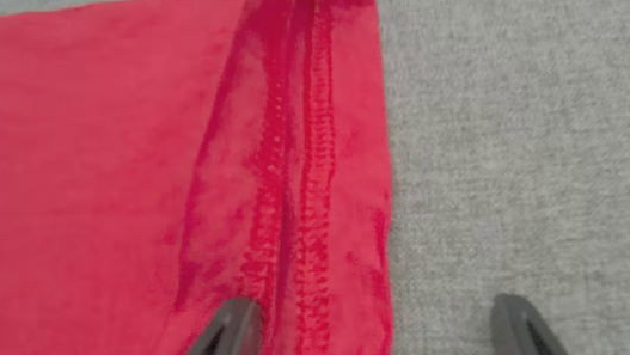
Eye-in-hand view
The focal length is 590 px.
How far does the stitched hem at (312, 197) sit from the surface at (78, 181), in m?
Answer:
0.054 m.
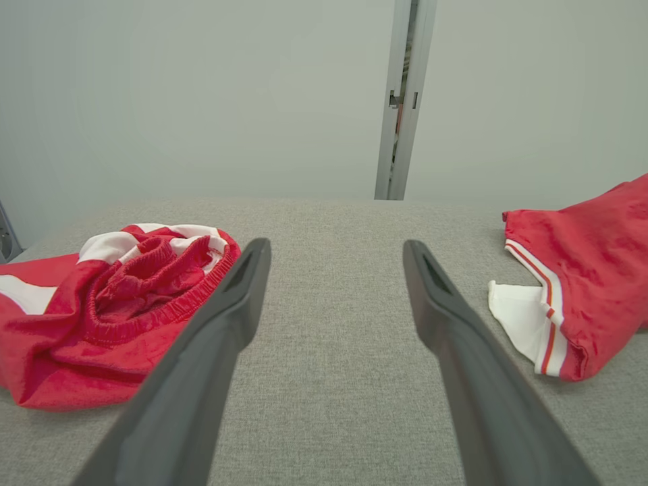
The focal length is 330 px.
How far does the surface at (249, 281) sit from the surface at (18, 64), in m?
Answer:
0.937 m.
